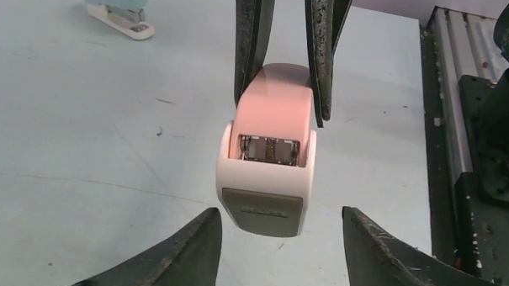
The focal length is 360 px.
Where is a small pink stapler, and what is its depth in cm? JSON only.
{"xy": [267, 149], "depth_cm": 10.5}
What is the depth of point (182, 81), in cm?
39.2
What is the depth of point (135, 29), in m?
0.439
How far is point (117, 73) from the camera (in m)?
0.389
